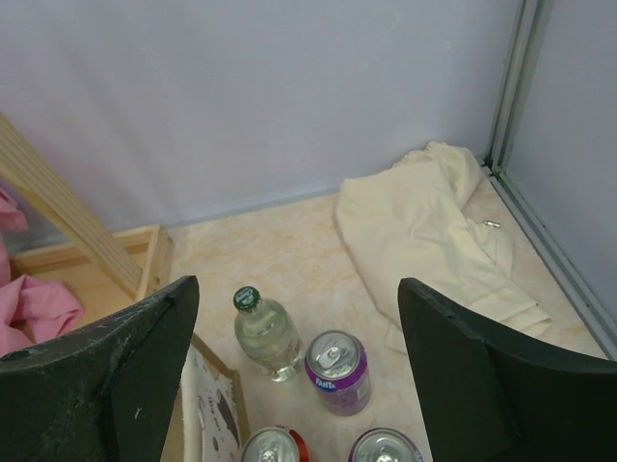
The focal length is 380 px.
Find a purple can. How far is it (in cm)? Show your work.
Location: (335, 360)
Edge pixels: (309, 377), (367, 368)
Apparent span = √((367 − 309)² + (377 − 368)²) = 59 px
Real span ≈ 5.9 cm
Depth = focal length × real span / apparent span = 380 × 5.9 / 59 = 38.0 cm
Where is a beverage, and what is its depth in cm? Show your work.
Location: (266, 334)
Edge pixels: (241, 345), (290, 320)
Apparent span = √((290 − 241)² + (345 − 320)²) = 55 px
Real span ≈ 5.9 cm
Depth = focal length × real span / apparent span = 380 × 5.9 / 55 = 40.8 cm
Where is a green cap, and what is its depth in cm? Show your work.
Location: (247, 297)
Edge pixels: (235, 304), (258, 292)
Apparent span = √((258 − 235)² + (304 − 292)²) = 26 px
Real span ≈ 2.6 cm
Depth = focal length × real span / apparent span = 380 × 2.6 / 26 = 38.0 cm
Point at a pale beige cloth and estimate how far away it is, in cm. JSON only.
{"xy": [403, 226], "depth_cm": 55.0}
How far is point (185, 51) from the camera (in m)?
0.531
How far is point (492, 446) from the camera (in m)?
0.077
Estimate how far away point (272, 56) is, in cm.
54.9
